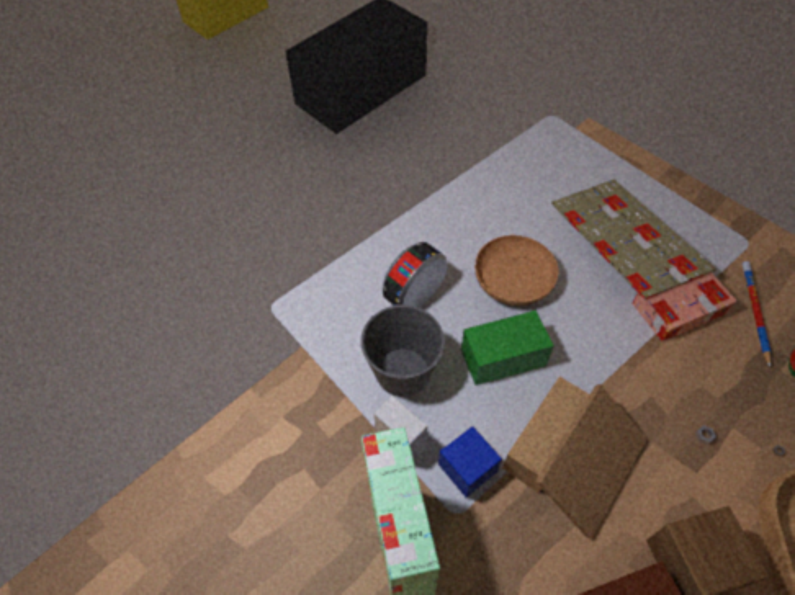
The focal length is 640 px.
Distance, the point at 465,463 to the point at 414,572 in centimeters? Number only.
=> 18
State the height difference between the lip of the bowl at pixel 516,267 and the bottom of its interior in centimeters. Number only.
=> 2
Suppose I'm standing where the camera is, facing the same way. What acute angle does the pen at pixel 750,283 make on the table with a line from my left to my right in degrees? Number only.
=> 83
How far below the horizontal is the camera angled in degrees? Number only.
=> 57
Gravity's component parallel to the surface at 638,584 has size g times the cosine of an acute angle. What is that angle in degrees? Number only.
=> 90
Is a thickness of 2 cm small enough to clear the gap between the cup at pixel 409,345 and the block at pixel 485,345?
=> yes
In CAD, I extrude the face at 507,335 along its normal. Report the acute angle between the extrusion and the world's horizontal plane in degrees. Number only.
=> 90
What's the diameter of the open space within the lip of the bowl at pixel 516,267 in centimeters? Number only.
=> 10
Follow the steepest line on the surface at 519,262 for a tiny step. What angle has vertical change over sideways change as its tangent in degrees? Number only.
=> 1
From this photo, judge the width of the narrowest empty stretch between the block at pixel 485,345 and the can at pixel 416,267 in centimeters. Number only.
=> 7
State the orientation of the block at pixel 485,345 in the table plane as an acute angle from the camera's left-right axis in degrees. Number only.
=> 17
